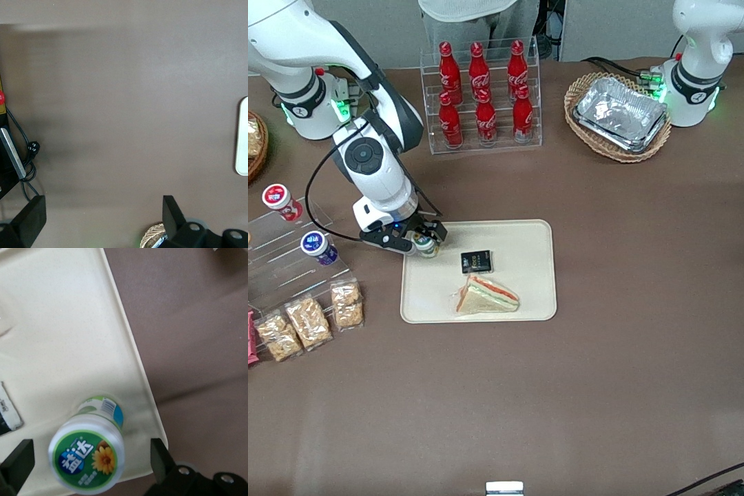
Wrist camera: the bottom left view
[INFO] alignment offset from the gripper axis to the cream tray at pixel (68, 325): 3.0 cm to the left, 9.4 cm up
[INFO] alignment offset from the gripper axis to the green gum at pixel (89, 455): 0.2 cm to the left, 0.2 cm down
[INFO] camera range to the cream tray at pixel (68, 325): 20.8 cm
